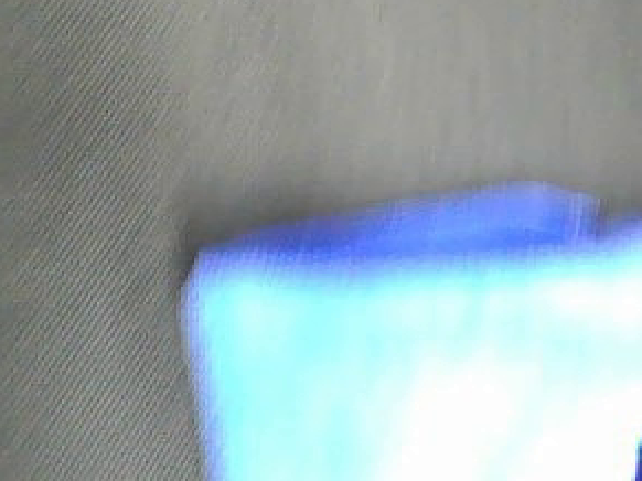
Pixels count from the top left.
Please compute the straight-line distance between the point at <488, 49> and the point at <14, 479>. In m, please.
approx 0.203 m

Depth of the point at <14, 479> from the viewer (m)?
Depth: 0.311 m.

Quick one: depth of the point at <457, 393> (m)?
Roughly 0.315 m from the viewpoint.

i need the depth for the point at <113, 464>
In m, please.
That's 0.320 m.

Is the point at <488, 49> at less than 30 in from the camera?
Yes

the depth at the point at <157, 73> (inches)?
Close to 12.9 in.

